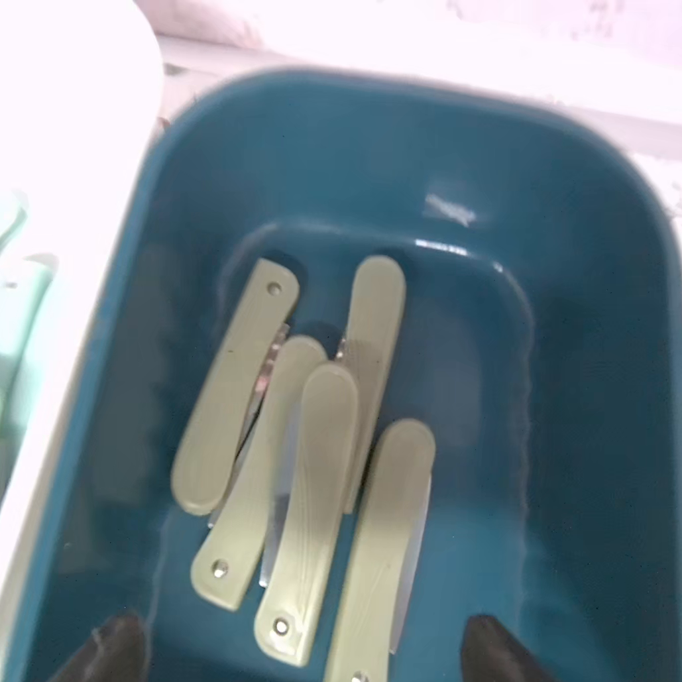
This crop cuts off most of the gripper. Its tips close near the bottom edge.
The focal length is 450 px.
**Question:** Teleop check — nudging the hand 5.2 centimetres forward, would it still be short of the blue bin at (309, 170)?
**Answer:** Yes.

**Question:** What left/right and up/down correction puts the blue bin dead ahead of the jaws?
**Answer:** Right 0.2 centimetres, up 8.2 centimetres.

